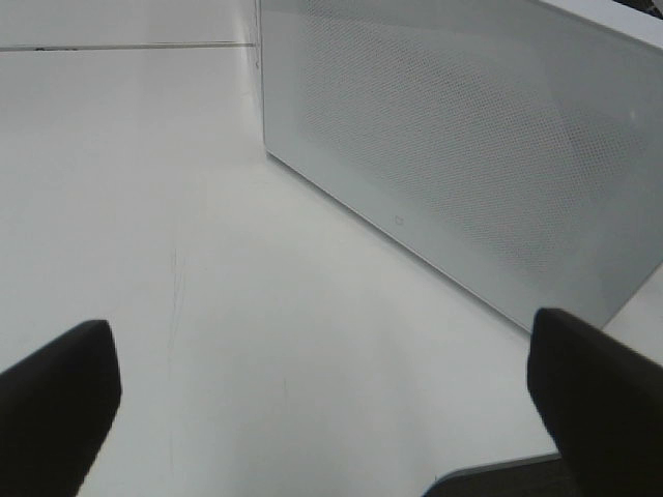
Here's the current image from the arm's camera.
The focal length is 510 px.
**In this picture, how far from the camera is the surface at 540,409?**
Approx. 4.6 inches.

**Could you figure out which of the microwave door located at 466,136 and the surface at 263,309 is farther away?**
The surface at 263,309.

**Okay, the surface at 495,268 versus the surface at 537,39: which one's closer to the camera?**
The surface at 537,39.

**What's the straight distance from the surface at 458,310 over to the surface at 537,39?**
Approx. 8.6 inches.

